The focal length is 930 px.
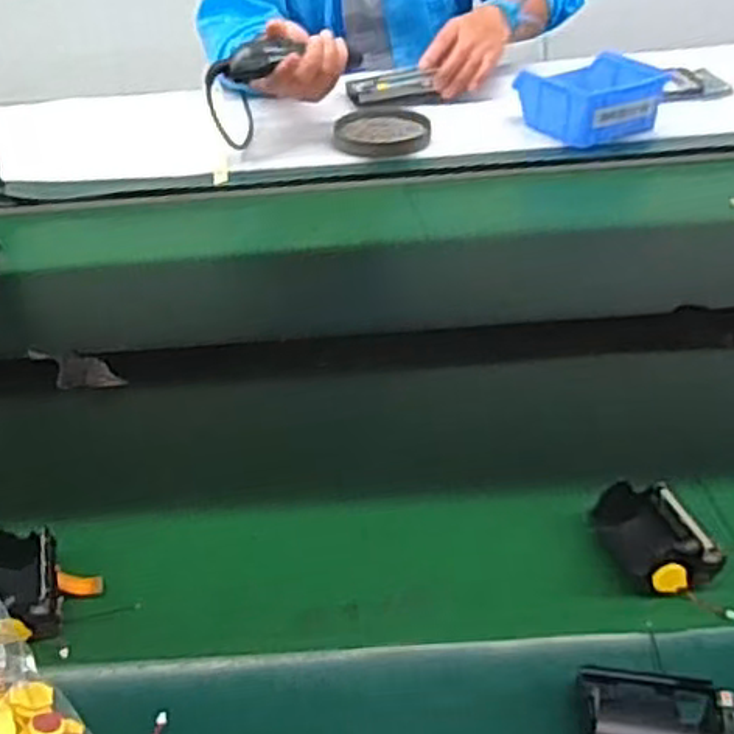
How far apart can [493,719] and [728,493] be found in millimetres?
411

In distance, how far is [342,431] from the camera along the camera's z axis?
0.84 m

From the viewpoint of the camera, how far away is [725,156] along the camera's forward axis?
3.790ft

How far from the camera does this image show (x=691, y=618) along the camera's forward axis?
1.925ft

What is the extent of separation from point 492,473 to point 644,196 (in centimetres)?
38.8

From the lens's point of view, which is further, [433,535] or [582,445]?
[582,445]

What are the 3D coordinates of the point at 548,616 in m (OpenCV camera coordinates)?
(0.107, 0.154, 0.585)

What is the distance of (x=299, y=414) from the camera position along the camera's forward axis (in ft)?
2.70

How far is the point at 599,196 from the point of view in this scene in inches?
42.30

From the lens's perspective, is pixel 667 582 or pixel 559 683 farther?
pixel 667 582

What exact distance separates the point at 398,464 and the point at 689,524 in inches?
11.49

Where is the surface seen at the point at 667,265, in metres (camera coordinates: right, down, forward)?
(0.293, -0.098, 1.009)

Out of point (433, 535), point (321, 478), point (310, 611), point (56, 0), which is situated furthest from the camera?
point (56, 0)

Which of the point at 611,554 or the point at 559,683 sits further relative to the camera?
the point at 611,554

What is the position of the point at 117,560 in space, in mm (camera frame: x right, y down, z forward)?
(-169, 133, 605)

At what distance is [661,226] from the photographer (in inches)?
39.77

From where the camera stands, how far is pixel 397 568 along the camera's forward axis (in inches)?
24.33

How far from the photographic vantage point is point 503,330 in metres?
0.87

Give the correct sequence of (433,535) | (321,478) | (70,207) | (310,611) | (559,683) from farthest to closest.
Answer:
1. (70,207)
2. (321,478)
3. (433,535)
4. (310,611)
5. (559,683)

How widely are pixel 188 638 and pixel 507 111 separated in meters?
0.85

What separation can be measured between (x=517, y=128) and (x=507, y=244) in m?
0.23

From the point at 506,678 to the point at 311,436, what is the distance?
0.35 meters

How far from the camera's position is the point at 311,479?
827mm
